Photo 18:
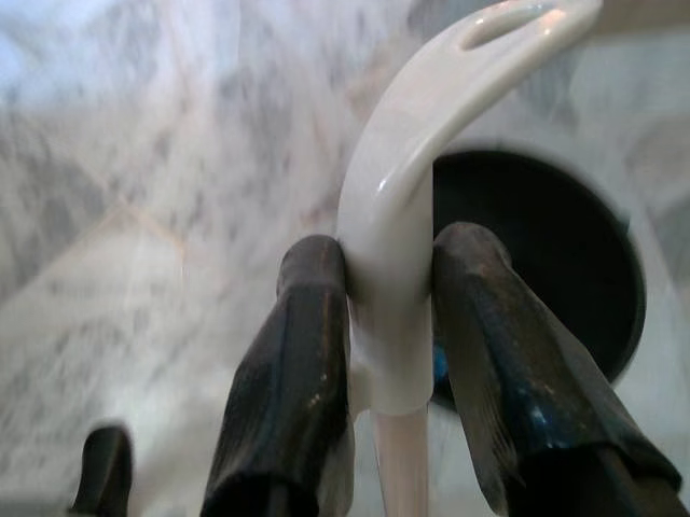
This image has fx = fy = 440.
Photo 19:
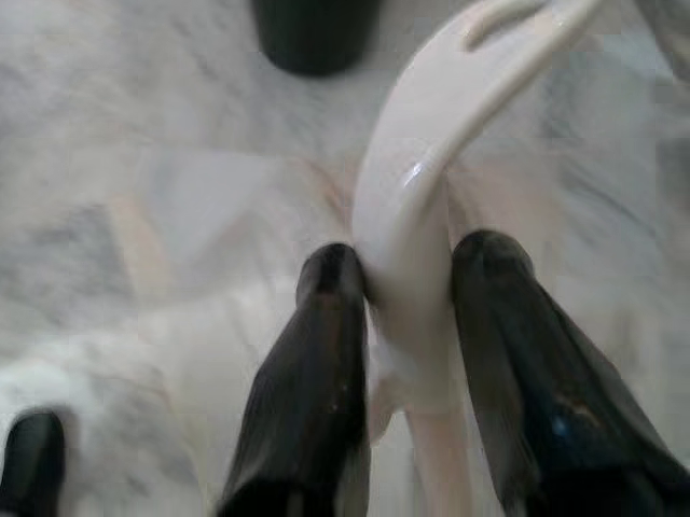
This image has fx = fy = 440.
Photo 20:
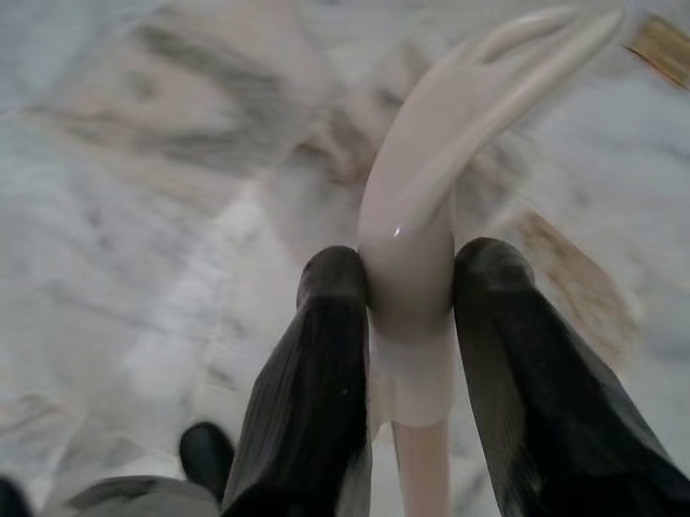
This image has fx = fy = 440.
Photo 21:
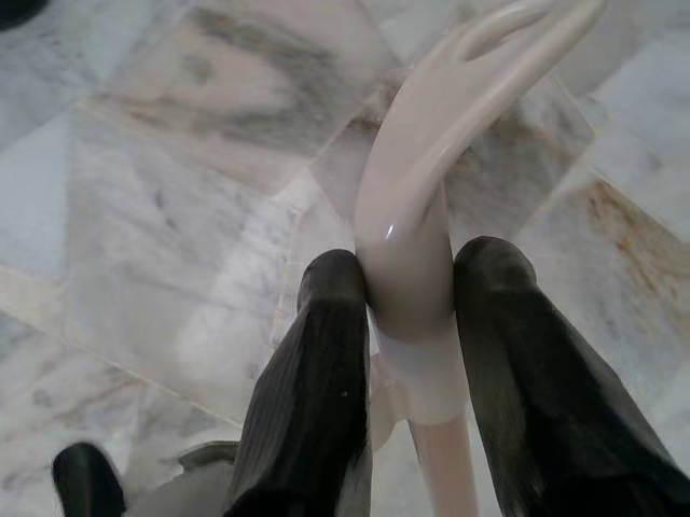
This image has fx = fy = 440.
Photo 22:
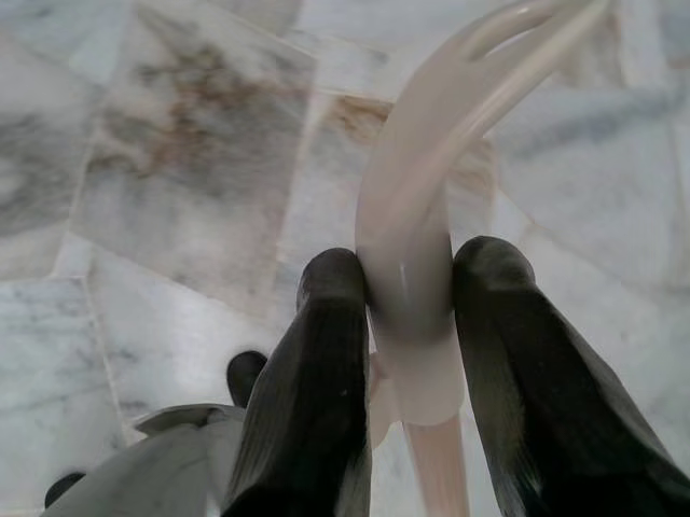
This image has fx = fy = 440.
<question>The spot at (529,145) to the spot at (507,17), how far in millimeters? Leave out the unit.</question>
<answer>720</answer>
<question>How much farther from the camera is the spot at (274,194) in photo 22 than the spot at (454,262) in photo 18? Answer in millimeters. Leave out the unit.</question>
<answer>585</answer>
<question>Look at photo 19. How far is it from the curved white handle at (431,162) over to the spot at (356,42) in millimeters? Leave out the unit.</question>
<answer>786</answer>
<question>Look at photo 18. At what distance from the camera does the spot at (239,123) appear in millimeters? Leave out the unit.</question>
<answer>792</answer>
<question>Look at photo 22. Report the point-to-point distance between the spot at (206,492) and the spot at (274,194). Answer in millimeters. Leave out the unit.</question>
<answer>525</answer>
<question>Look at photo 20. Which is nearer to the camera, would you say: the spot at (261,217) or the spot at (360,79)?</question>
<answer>spot at (261,217)</answer>
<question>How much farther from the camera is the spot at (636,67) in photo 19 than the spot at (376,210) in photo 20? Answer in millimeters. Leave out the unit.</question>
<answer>804</answer>
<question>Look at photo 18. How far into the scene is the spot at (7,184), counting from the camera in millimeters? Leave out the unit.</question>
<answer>788</answer>
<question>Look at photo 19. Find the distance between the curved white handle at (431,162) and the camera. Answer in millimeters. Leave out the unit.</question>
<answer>72</answer>
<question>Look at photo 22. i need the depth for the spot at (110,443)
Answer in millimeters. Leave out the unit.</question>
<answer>607</answer>
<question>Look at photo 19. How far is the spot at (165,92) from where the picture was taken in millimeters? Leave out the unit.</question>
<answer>796</answer>
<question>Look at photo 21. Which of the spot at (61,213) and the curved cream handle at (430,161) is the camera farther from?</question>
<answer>spot at (61,213)</answer>
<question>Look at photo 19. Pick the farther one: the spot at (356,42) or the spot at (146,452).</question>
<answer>spot at (356,42)</answer>
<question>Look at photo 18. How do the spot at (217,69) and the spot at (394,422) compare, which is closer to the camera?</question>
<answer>spot at (394,422)</answer>
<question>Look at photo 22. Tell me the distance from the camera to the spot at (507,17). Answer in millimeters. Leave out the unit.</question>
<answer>70</answer>
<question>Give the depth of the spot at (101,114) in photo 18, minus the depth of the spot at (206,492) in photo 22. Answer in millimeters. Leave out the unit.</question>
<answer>637</answer>
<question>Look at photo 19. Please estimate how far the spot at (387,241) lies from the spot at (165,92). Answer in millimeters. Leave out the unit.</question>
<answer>849</answer>
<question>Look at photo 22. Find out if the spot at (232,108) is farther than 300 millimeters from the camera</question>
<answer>Yes</answer>
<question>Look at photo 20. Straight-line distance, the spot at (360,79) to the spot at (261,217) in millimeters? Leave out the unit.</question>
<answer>332</answer>
